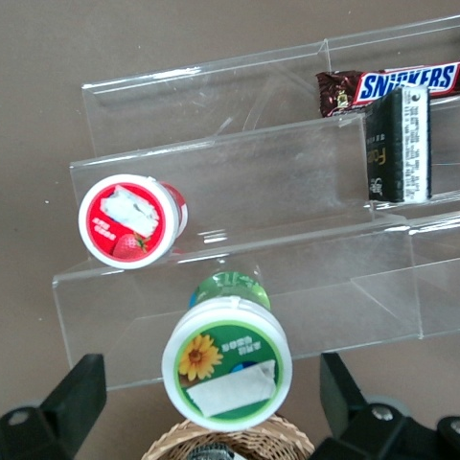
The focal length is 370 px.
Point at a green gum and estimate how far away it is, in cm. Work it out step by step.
Pixel: (226, 360)
Edge pixels: (178, 324), (288, 389)
Size in the image = sqrt((288 - 178)^2 + (389 - 324)^2) = 128 px
Physical size: about 5.4 cm
Depth = focal length * physical size / size in the image = 370 * 5.4 / 128 = 15.6 cm
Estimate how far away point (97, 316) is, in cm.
23.8
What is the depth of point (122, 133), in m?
0.37
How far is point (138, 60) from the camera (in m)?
0.36
